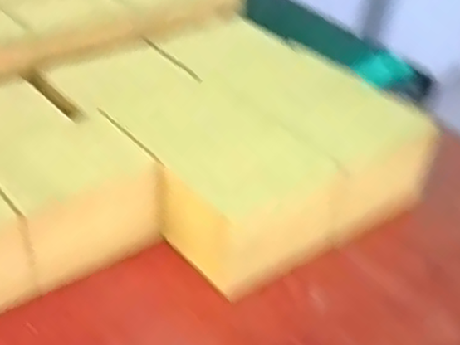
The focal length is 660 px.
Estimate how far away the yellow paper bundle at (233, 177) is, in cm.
84.1
